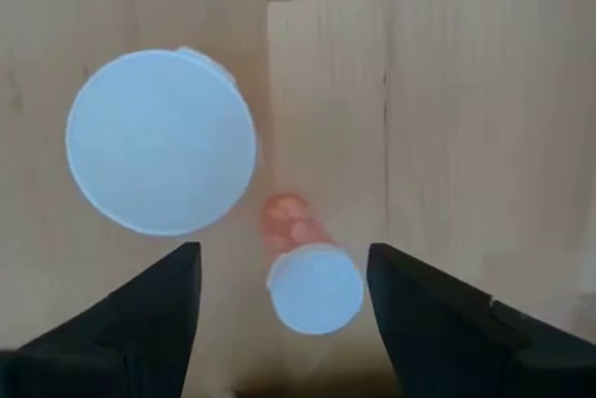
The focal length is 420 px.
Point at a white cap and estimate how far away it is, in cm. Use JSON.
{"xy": [161, 131], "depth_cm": 9.7}
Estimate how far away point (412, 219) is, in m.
0.180
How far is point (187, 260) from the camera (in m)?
0.091
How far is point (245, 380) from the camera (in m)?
0.197
